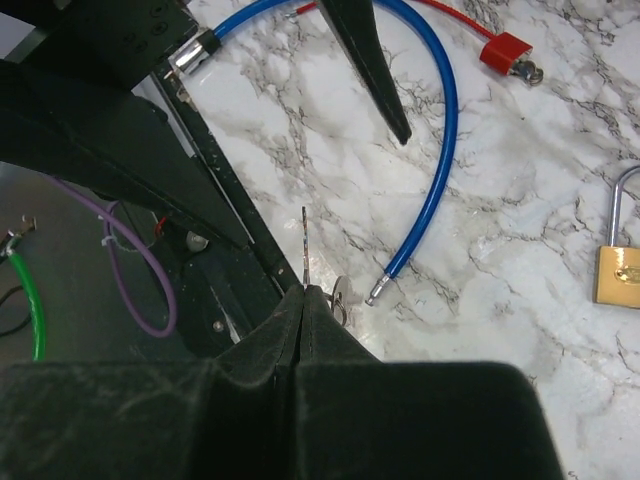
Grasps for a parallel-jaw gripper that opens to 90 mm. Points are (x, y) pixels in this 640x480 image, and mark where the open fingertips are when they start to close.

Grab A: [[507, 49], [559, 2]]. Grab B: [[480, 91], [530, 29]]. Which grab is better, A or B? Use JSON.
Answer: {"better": "B", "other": "finger_hits_object"}

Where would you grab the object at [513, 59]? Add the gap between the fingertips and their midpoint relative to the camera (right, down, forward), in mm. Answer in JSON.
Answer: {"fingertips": [[491, 87], [530, 40]], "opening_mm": 54, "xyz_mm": [173, -164, 357]}

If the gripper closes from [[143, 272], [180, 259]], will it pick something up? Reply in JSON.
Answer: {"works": true}

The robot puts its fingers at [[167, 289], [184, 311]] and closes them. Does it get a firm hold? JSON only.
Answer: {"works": false, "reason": "slips"}

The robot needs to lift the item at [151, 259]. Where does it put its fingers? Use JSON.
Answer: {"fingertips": [[154, 284], [190, 271]]}

